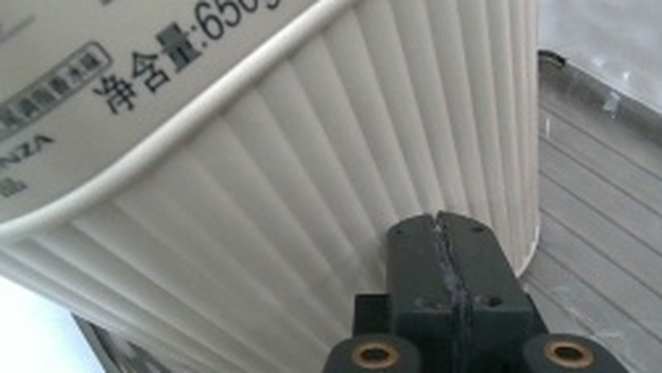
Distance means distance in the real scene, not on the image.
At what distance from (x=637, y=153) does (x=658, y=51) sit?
0.030 meters

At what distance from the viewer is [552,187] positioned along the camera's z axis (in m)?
0.171

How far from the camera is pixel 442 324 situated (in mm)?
79

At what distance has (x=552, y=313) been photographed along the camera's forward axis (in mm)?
152

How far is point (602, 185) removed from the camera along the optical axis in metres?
0.167

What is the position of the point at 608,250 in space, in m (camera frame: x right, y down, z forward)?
(0.080, 0.018, 0.156)

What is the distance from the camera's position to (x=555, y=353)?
6.8 centimetres

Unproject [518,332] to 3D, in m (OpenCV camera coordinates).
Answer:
(0.027, 0.021, 0.078)

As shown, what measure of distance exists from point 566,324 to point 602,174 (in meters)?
0.050

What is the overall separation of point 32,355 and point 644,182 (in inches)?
8.13

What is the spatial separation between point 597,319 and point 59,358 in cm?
17.1

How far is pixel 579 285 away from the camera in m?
0.154

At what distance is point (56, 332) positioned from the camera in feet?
0.657

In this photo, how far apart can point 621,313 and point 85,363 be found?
167 mm

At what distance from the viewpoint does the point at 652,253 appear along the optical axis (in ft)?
0.499

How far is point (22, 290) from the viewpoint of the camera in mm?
215

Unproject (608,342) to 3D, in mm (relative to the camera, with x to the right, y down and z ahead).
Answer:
(74, 42, 143)
